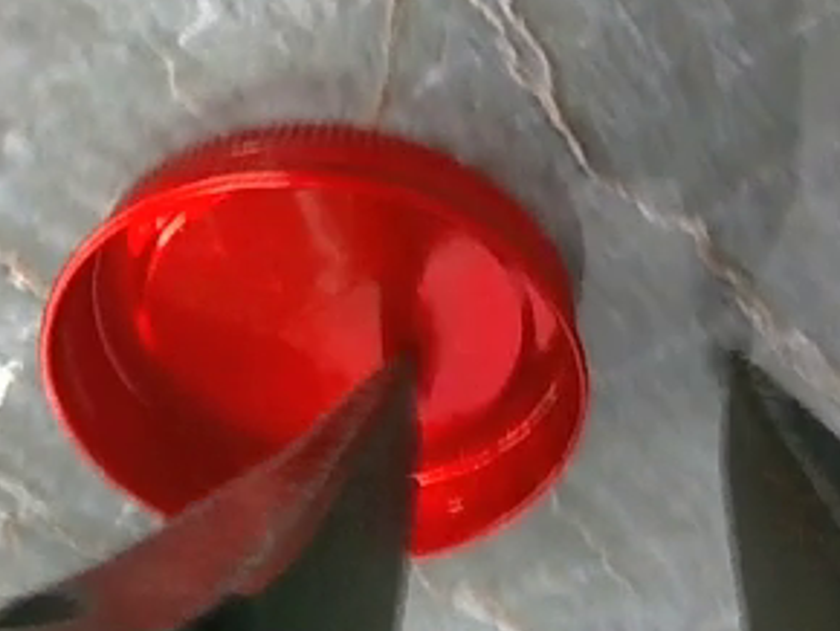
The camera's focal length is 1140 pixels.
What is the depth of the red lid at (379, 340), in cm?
13.3
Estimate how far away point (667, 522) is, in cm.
17.1
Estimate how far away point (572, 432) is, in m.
0.147
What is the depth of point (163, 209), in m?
0.127
